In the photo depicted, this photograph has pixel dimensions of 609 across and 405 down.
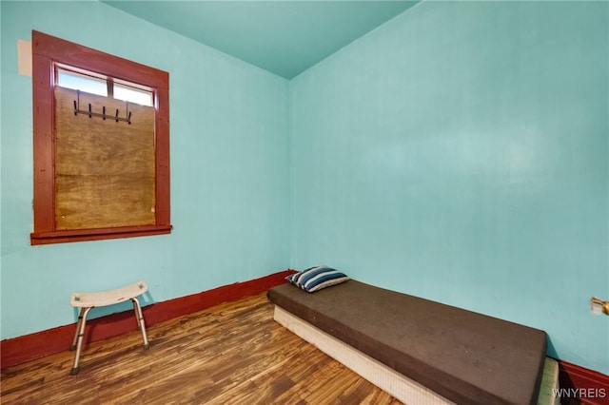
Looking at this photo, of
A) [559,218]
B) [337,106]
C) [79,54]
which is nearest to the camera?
[559,218]

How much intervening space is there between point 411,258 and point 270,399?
1.56 m

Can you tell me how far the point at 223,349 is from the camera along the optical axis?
1970 mm

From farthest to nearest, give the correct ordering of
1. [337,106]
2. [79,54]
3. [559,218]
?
[337,106] > [79,54] > [559,218]

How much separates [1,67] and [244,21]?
1.87 metres

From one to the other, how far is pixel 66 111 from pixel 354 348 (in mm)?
2903

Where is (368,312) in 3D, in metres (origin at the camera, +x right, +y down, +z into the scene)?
(0.50, 0.86, 1.91)

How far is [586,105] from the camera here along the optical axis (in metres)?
1.49

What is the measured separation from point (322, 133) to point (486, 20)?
69.2 inches

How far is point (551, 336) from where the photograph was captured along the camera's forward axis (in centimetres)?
160

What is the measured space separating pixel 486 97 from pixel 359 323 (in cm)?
192

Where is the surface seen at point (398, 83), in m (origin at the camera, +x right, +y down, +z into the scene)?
(0.89, -1.14, 2.34)

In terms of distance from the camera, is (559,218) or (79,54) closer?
(559,218)

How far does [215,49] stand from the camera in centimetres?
280

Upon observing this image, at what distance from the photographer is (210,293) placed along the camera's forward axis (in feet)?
8.96

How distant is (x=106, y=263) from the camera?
2.15m

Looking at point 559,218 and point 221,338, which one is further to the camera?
point 221,338

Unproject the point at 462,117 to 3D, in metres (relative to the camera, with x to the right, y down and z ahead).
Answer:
(1.26, -0.68, 1.96)

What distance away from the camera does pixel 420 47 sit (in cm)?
220

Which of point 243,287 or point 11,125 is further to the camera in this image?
point 243,287

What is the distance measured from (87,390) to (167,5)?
299cm

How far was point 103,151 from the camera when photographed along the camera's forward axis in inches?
84.4

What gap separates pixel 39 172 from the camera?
1.87m
